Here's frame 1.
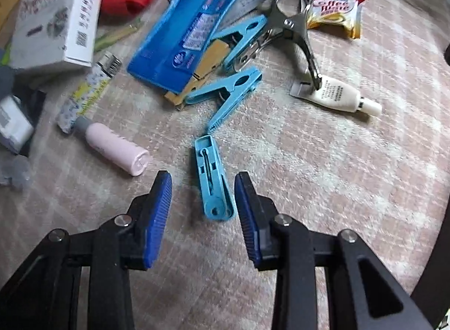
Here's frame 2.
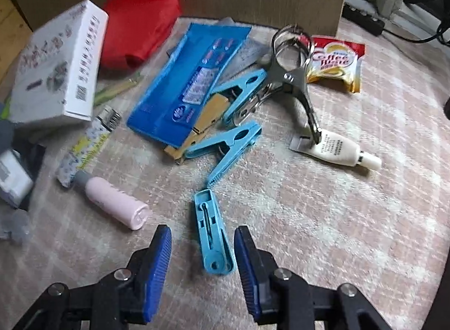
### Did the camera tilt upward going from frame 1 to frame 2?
yes

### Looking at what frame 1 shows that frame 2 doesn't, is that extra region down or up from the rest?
down

